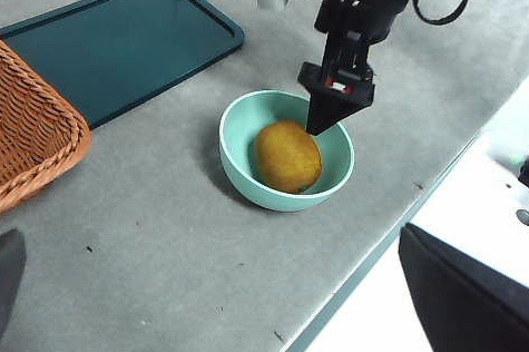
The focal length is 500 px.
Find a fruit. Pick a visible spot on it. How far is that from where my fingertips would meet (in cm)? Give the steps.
Where the fingertips would meet: pixel (218, 240), depth ~ 12.3 cm
Fruit: pixel (289, 163), depth ~ 44.1 cm
Ahead = object depth - fingertip depth = 44.1 - 12.3 = 31.8 cm
Right of the fingertips ~ 6.4 cm
Down from the fingertips ~ 0.9 cm
Distance = sqrt(ahead**2 + right**2 + down**2) = sqrt(31.8**2 + 6.4**2 + 0.9**2) = 32.5 cm
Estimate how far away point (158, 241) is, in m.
0.413
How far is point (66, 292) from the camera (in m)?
0.373
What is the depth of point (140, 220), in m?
0.423
